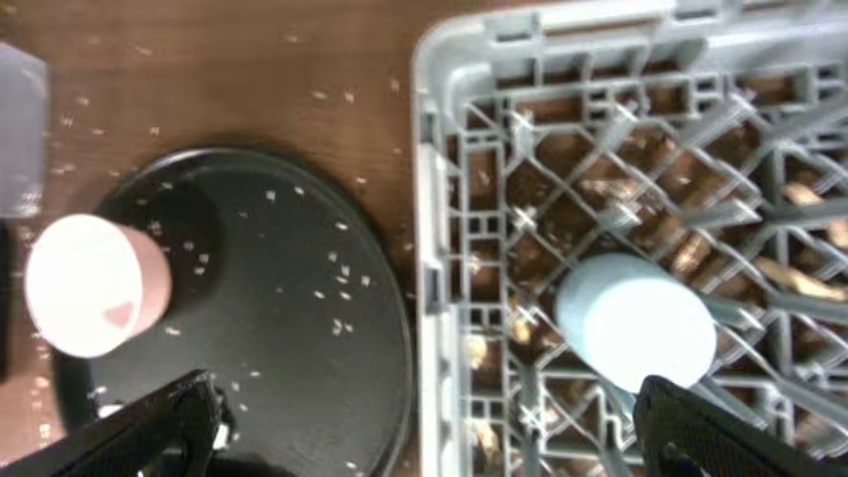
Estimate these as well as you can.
How far am I from the light-blue cup, measured at the fingertips?
A. 14.9 centimeters B. 2.6 centimeters C. 8.3 centimeters D. 4.6 centimeters
Answer:
A. 14.9 centimeters
